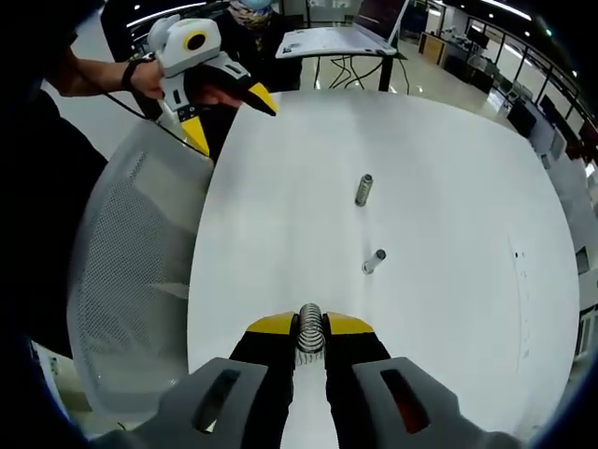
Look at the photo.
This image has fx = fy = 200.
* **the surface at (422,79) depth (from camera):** 198 cm
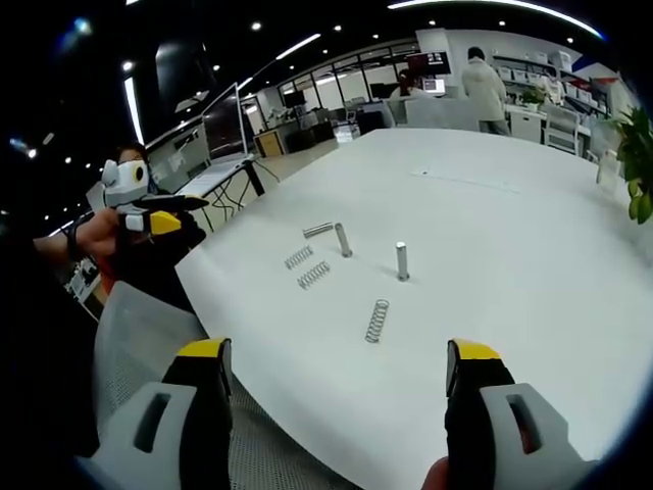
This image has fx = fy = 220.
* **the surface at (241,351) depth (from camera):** 26 cm
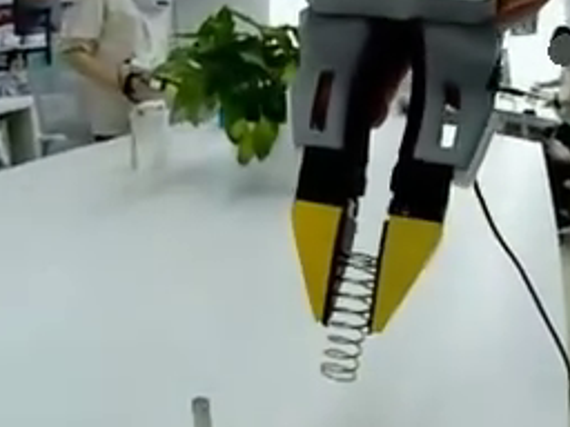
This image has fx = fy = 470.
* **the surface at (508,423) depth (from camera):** 32 cm
